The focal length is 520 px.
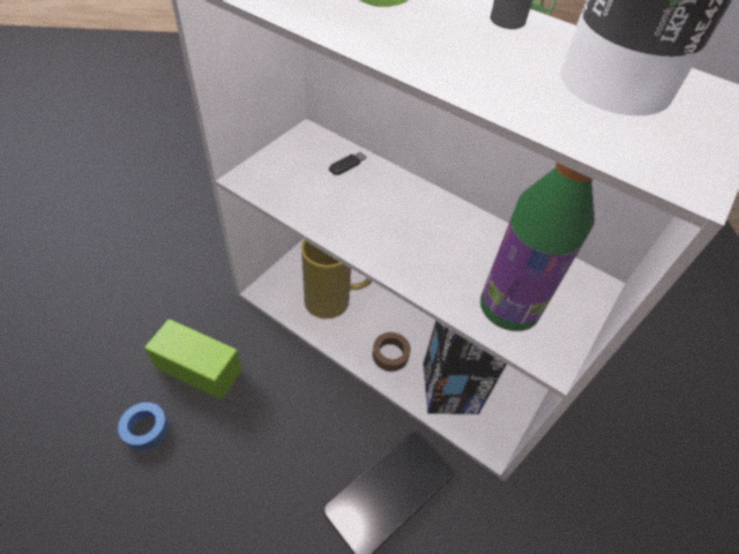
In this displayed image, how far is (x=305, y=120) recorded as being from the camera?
65.7cm

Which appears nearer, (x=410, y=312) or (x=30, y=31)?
(x=410, y=312)

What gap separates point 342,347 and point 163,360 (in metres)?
0.224

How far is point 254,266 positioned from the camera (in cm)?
73.6

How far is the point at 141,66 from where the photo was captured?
1.098 meters

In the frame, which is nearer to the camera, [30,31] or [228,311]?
[228,311]

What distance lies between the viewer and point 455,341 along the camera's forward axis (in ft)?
1.678

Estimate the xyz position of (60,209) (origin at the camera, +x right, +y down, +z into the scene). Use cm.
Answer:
(-49.2, -10.8, 83.0)

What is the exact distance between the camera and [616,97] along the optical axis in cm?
32.7

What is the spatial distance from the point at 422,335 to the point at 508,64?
424mm

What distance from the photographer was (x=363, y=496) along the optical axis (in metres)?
0.581

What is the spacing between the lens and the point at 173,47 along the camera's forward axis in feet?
3.780

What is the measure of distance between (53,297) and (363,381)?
448mm

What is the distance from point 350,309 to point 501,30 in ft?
1.424

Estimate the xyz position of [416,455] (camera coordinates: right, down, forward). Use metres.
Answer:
(0.055, 0.210, 0.614)

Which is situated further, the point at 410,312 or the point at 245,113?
the point at 410,312

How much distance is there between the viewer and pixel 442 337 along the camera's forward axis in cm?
56.6
